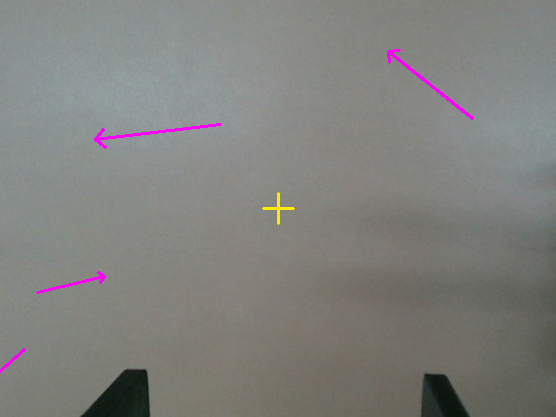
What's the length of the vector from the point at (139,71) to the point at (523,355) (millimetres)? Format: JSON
{"value_mm": 660}

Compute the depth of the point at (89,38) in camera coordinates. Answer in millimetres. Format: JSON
{"value_mm": 612}

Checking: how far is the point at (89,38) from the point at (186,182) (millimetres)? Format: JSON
{"value_mm": 215}

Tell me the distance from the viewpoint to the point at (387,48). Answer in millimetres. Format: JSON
{"value_mm": 600}

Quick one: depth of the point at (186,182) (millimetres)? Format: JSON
{"value_mm": 628}

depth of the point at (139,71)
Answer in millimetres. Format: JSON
{"value_mm": 614}

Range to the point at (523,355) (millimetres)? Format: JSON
{"value_mm": 640}

